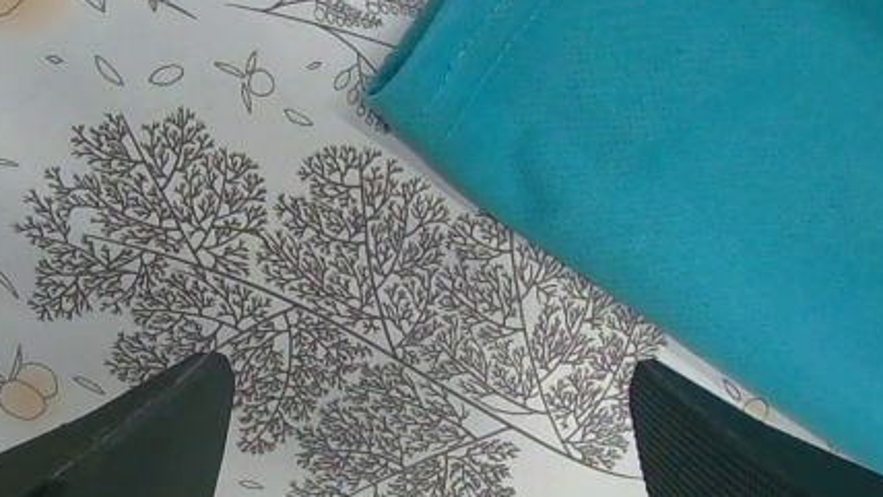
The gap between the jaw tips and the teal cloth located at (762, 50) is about 10.9 centimeters.
